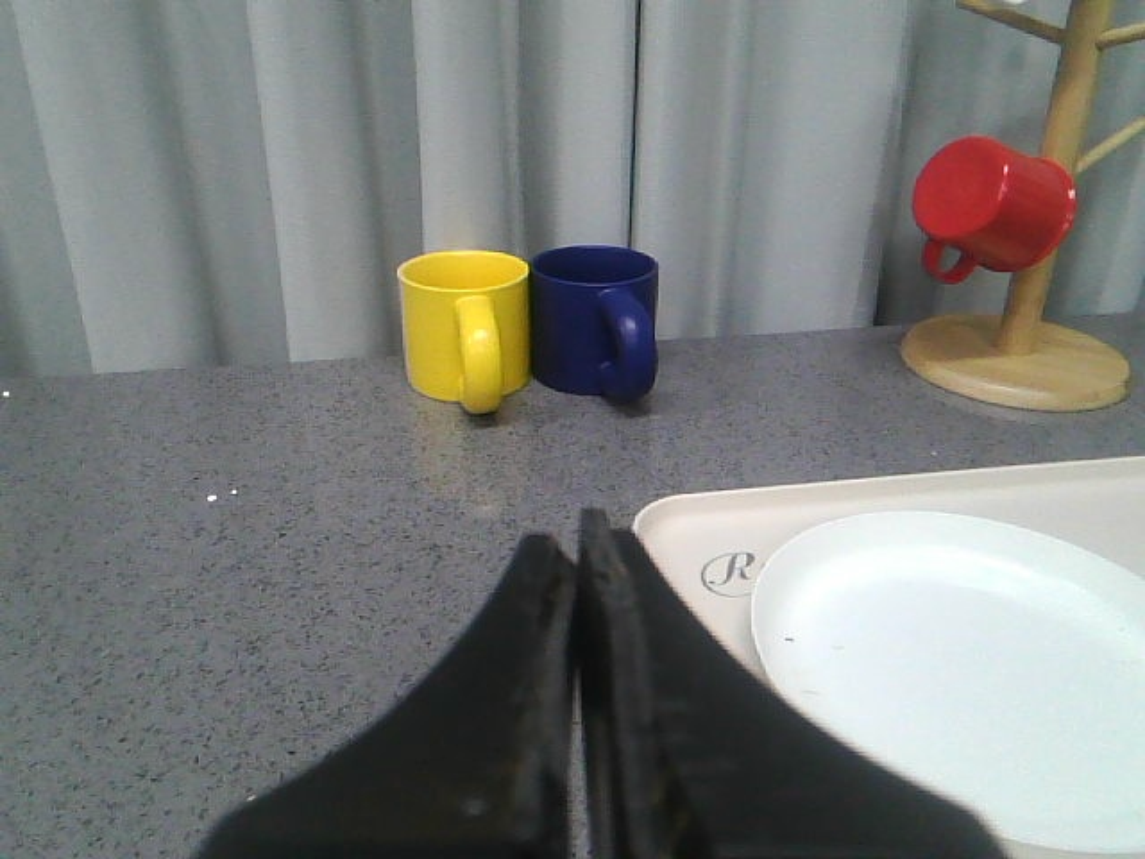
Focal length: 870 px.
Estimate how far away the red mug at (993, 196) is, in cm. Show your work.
Physical span ≈ 8.7 cm
Edge pixels: (982, 136), (1007, 271)
Span in the image = √((1007 - 982)² + (271 - 136)²) = 137 px
Distance from the camera = focal length · physical span / span in the image = 870 · 8.7 / 137 = 55.2 cm
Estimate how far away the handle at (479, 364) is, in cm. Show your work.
Physical span ≈ 7.3 cm
Edge pixels: (476, 295), (482, 412)
Span in the image = √((482 - 476)² + (412 - 295)²) = 117 px
Distance from the camera = focal length · physical span / span in the image = 870 · 7.3 / 117 = 54.3 cm
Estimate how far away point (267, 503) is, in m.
0.481
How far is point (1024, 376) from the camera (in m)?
0.596
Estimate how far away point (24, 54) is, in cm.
54.1
